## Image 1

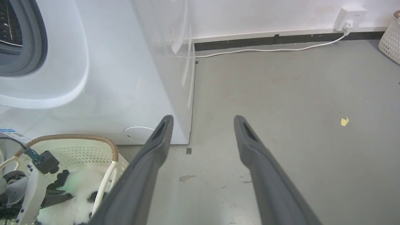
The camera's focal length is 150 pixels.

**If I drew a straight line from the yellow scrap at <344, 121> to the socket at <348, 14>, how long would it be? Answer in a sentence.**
The real-world distance between the yellow scrap at <344, 121> and the socket at <348, 14> is approximately 19 inches.

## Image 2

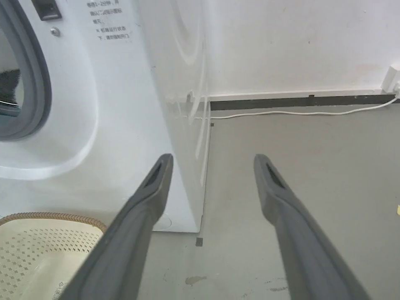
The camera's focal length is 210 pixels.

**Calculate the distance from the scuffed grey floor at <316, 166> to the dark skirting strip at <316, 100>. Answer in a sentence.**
The distance of the scuffed grey floor at <316, 166> from the dark skirting strip at <316, 100> is about 12 inches.

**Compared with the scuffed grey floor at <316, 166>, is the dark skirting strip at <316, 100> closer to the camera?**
No

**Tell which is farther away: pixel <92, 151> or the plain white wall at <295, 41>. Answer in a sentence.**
Between pixel <92, 151> and the plain white wall at <295, 41>, the greater distance from the camera belongs to the plain white wall at <295, 41>.

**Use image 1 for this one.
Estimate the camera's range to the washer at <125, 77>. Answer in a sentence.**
The distance between the lens and the washer at <125, 77> is 10 inches.

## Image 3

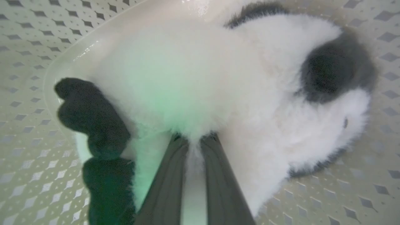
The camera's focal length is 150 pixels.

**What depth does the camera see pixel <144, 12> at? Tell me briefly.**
The range from the camera to pixel <144, 12> is 6 inches.

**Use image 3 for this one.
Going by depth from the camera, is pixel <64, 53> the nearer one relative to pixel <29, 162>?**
No

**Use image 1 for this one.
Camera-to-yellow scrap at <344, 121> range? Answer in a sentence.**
From where the picture was taken, the yellow scrap at <344, 121> is about 19 inches away.

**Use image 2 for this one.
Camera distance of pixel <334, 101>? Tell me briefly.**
The distance from the camera to pixel <334, 101> is 30 inches.

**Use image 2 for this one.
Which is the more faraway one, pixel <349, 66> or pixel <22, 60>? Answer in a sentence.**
Comparing pixel <22, 60> and pixel <349, 66>, the more distant object is pixel <349, 66>.

